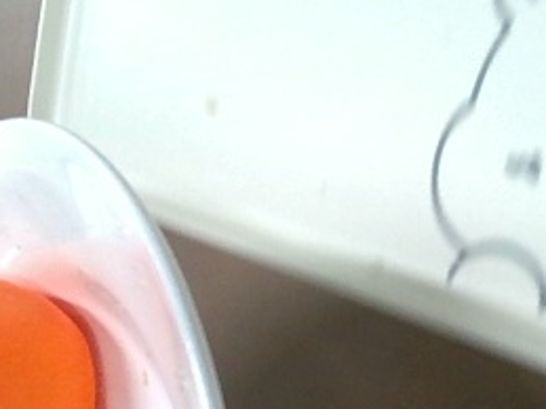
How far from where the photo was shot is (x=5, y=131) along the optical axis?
0.654ft

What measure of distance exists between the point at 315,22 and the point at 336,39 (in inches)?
0.49

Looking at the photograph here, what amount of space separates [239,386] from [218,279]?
0.137 ft

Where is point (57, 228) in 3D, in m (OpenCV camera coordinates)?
(-0.054, 0.007, 0.208)

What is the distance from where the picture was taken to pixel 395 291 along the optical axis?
0.785ft

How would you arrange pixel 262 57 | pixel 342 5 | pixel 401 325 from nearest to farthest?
pixel 401 325 → pixel 342 5 → pixel 262 57

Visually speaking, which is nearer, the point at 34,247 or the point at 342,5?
the point at 34,247

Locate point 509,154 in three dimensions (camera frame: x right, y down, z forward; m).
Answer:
(0.061, -0.012, 0.215)

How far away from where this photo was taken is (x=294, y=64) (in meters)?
0.285

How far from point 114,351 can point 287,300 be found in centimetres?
8.5

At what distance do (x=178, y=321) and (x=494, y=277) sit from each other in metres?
0.110

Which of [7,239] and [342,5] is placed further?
[342,5]

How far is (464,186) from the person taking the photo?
0.736 feet

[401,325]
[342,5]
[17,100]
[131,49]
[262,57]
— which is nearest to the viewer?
[401,325]

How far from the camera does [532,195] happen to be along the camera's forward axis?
0.208 metres

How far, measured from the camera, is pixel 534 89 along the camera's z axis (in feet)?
0.697

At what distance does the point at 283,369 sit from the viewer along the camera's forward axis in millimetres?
274

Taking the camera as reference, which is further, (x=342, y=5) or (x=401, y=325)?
(x=342, y=5)

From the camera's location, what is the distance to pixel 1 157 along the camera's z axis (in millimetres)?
207

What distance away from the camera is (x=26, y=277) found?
0.746 feet

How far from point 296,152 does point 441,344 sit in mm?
87

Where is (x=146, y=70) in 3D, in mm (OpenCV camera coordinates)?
(-53, -55, 358)
